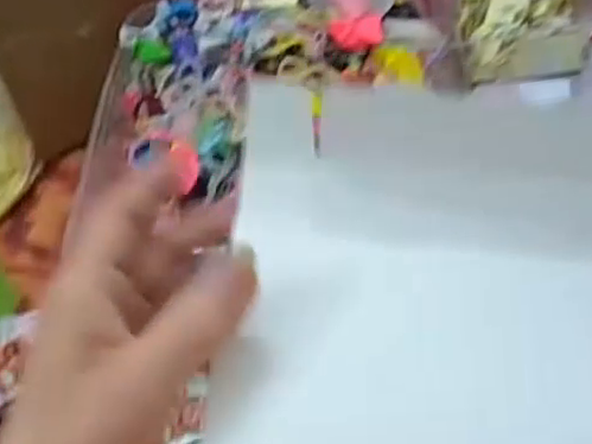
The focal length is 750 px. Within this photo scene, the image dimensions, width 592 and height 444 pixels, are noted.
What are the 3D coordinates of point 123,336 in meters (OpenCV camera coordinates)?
(-0.059, 0.040, 0.262)

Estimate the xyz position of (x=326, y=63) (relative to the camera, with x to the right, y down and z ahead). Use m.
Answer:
(0.032, -0.162, 0.772)

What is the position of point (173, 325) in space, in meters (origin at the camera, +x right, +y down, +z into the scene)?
(-0.041, 0.035, 0.256)

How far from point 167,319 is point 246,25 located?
0.619m

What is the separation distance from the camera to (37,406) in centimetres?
25.6

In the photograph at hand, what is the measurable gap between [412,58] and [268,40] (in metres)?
0.151

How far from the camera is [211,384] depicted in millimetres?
268

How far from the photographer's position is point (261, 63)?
77.6cm

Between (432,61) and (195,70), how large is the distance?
0.251 m

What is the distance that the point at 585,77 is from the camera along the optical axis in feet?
2.610

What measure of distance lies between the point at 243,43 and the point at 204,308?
0.593 meters

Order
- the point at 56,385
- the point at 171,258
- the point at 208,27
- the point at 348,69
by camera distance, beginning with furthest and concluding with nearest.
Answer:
the point at 208,27 > the point at 348,69 > the point at 171,258 > the point at 56,385

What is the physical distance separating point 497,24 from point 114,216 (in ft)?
2.301

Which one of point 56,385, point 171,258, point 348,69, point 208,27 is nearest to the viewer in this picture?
point 56,385

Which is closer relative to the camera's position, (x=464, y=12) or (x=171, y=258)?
(x=171, y=258)

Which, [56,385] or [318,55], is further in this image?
[318,55]

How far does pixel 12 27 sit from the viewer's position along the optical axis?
0.877 metres

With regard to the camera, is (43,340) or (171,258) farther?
(171,258)

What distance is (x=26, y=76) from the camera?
898mm

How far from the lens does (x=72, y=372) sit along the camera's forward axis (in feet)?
0.836

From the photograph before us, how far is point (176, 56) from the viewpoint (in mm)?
821

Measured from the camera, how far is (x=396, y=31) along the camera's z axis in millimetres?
830
